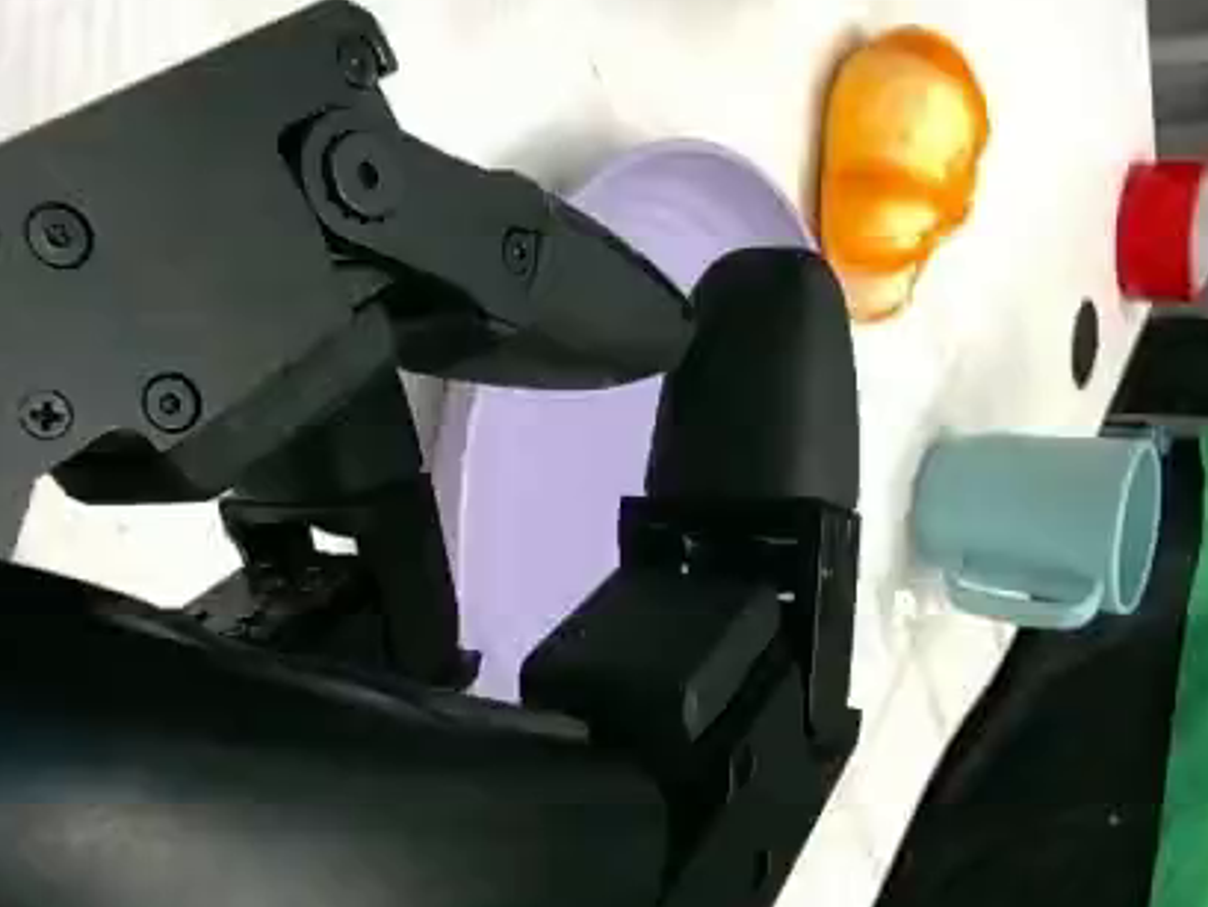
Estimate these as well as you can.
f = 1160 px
Question: Can I get the width of the mug located at column 1041, row 524? No need to be exact. Say it as you would aloud.
Answer: eleven centimetres

Question: Find the distance between the mug located at column 1041, row 524 and the camera. No need to be exact. Say it as you would aloud.
Answer: fifty centimetres

Question: What distance is the plate located at column 624, row 418 from the camera at? No need to be exact. Say it as you would aloud.
Answer: thirty-three centimetres

